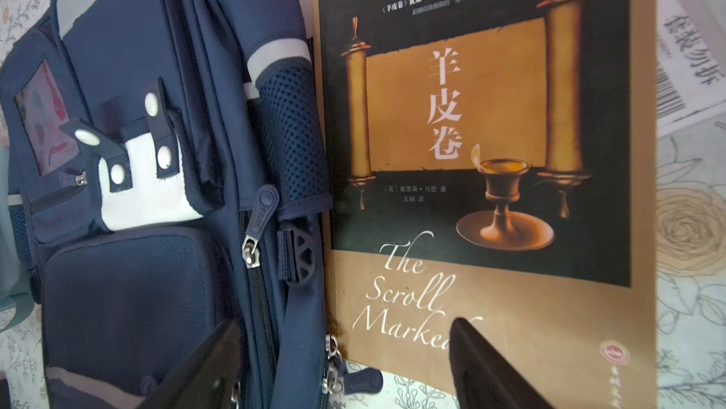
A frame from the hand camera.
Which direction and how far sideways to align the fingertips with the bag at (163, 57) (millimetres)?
Left: 109 mm.
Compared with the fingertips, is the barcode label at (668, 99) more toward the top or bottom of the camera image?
Top.
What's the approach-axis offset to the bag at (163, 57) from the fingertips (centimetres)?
Around 12.3 cm.
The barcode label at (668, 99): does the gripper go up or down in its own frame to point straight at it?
Up.
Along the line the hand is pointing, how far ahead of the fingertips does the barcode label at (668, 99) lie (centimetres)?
Around 5.3 cm.
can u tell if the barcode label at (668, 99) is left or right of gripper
Right.
